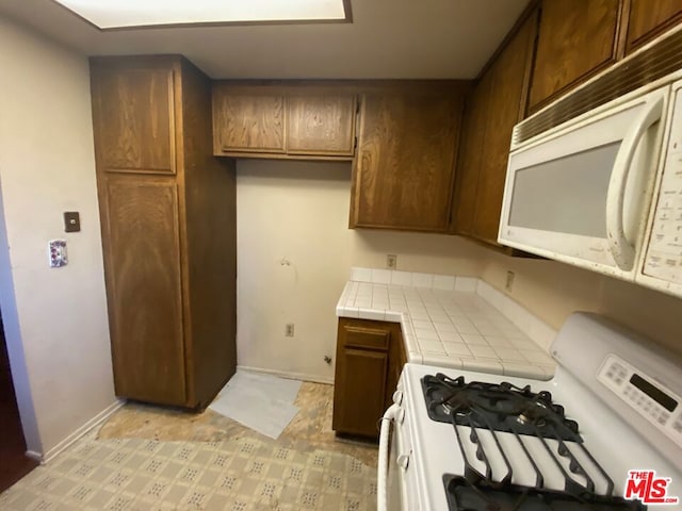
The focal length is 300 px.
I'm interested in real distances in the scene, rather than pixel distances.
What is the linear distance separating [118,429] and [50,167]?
64.8 inches

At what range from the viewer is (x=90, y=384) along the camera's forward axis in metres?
1.90

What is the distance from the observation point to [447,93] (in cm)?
180

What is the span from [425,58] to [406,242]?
3.83ft

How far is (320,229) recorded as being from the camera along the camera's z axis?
7.79 ft

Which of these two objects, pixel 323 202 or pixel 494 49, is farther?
pixel 323 202

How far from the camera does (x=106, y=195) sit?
72.7 inches

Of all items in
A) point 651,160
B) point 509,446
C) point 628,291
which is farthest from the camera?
point 628,291

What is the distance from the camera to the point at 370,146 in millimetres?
1885

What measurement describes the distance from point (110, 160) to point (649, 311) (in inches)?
102

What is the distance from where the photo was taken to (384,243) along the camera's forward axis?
228 cm

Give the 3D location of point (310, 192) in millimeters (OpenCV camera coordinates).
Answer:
(-240, -500, 2334)

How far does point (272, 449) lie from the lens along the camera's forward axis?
1838mm

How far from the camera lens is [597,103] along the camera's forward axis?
0.61m

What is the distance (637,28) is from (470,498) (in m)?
1.06

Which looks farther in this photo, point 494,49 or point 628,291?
point 494,49

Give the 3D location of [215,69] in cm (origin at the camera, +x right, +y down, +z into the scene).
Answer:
(-76, -113, 180)

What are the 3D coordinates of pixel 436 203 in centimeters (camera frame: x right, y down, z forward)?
(61, -33, 190)

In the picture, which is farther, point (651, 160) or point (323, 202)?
point (323, 202)

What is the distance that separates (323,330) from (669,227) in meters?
2.29

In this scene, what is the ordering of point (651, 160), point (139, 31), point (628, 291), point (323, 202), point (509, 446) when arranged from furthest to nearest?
1. point (323, 202)
2. point (139, 31)
3. point (628, 291)
4. point (509, 446)
5. point (651, 160)

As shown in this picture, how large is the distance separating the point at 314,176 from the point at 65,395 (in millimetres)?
2105

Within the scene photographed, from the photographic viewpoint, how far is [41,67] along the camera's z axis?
1513mm
